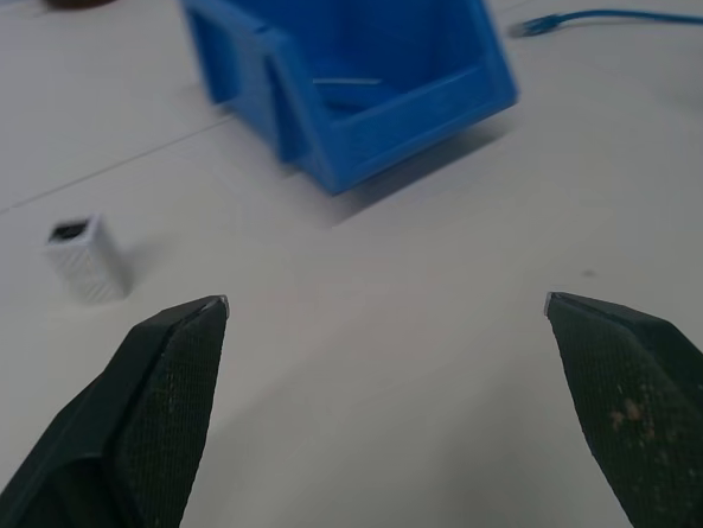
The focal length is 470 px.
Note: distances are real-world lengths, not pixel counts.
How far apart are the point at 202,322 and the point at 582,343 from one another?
72 mm

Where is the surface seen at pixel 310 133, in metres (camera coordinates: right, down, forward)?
(-0.018, -0.058, 0.208)

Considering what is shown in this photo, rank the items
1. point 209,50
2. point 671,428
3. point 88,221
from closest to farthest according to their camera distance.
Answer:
point 671,428 → point 88,221 → point 209,50

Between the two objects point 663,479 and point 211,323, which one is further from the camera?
point 211,323

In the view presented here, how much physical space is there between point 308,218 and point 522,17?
0.929 ft

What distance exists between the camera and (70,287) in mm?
195

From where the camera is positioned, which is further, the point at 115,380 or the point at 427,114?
the point at 427,114

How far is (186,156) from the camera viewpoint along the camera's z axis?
28.2 cm

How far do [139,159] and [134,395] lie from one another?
254 mm

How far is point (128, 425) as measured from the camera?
0.197 feet

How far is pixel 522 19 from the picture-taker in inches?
15.02

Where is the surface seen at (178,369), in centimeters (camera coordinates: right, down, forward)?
(-2.8, 1.7, 7.5)

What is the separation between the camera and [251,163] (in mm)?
272

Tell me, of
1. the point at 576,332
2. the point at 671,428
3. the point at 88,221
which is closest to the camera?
the point at 671,428

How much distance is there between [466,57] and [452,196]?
0.076 m

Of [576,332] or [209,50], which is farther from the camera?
[209,50]

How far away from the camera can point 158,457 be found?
0.218ft

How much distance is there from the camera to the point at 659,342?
0.072m

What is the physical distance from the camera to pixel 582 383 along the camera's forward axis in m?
0.087

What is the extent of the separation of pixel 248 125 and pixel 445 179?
132 millimetres

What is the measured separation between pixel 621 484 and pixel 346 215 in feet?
0.595

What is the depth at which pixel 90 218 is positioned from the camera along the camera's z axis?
190 millimetres

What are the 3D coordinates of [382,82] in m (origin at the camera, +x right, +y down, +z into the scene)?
(0.020, -0.120, 0.309)
